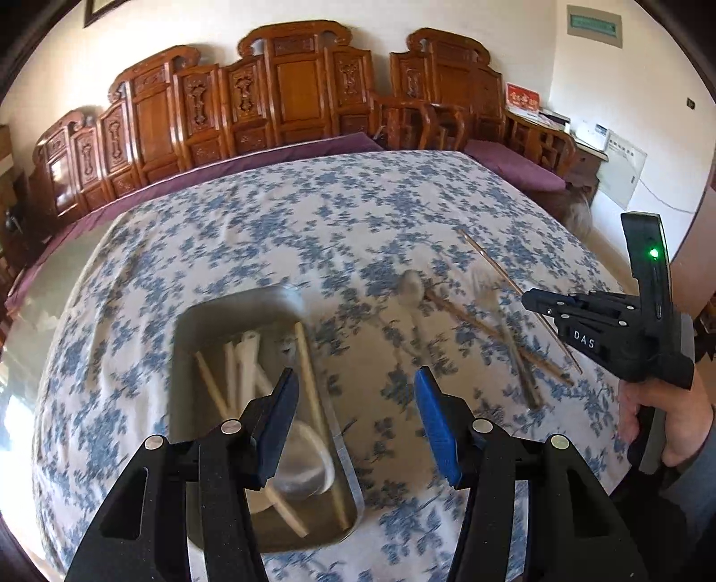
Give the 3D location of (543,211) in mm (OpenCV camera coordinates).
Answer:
(398, -200, 470)

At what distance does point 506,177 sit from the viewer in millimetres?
842

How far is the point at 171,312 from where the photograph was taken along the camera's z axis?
0.286 metres

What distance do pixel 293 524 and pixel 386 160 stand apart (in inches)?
26.88

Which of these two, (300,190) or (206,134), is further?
(206,134)

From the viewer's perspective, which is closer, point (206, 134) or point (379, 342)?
point (379, 342)

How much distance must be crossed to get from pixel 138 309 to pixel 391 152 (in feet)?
2.185

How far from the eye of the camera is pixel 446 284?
31.7 cm

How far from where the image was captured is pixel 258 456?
0.068 m

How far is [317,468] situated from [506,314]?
0.253 m

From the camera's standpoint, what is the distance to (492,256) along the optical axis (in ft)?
1.164

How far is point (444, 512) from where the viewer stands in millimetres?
157

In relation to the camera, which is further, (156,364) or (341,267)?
(341,267)

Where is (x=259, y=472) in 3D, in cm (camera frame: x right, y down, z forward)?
(-2.7, 4.7, 6.3)

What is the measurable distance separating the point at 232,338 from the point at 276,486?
0.152m

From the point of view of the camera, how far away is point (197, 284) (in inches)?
12.50

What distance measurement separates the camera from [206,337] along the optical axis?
0.785 ft
